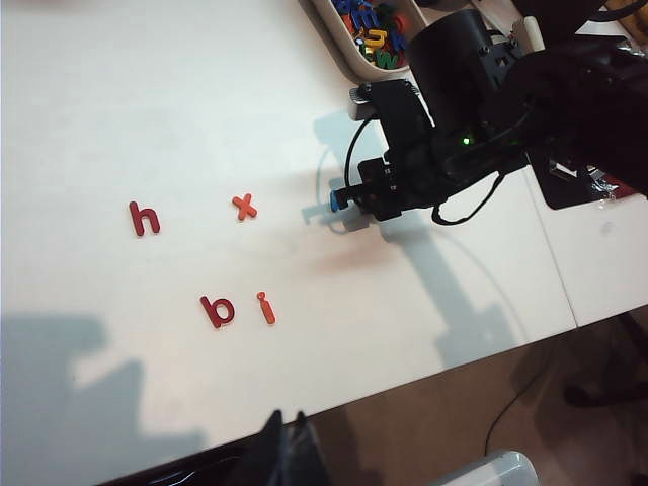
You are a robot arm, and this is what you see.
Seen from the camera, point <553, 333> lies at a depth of 581mm.
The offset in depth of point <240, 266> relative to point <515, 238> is -156mm.
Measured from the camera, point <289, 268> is 467mm away.
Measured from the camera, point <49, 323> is 372mm away.
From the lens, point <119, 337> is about 390mm away.
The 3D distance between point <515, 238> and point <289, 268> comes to 316mm.
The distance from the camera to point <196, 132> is 468mm.
